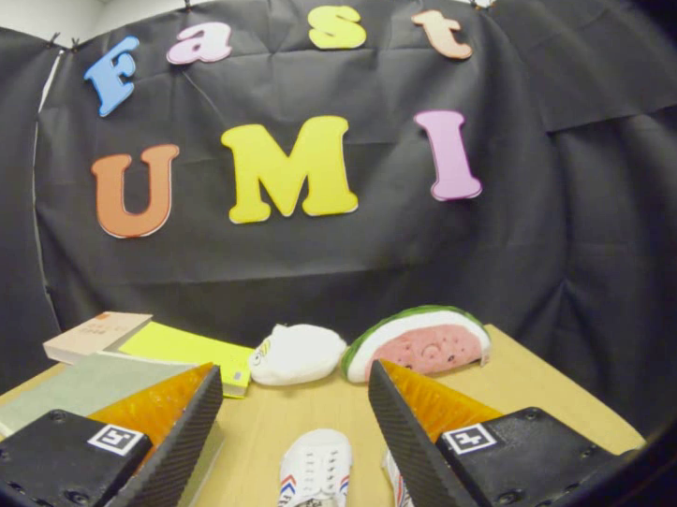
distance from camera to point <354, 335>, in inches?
32.0 in
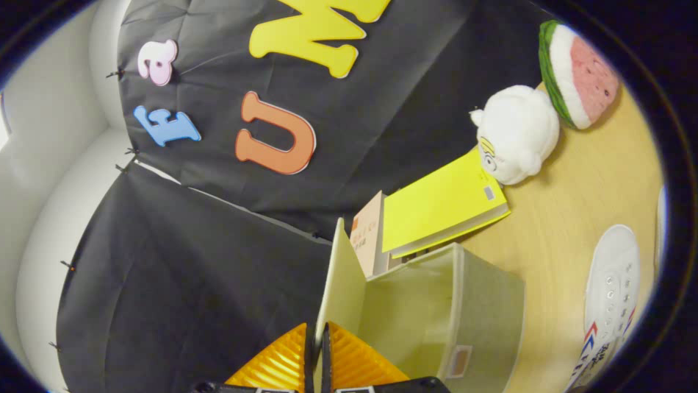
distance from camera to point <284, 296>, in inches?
33.0 in
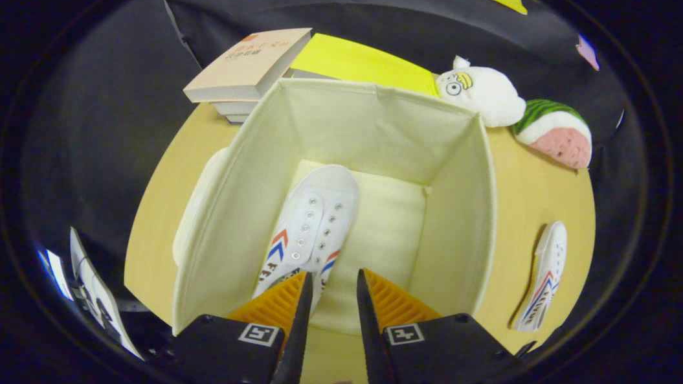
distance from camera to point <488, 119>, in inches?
11.1 in
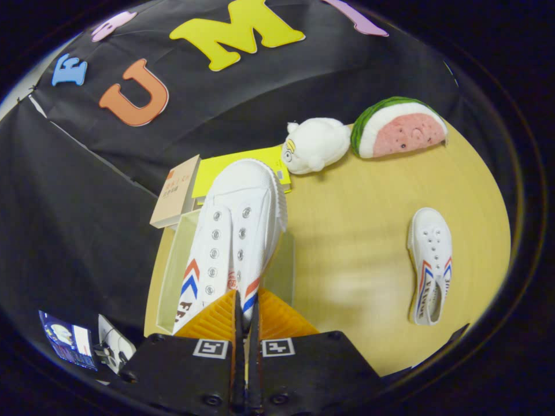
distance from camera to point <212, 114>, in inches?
21.7 in
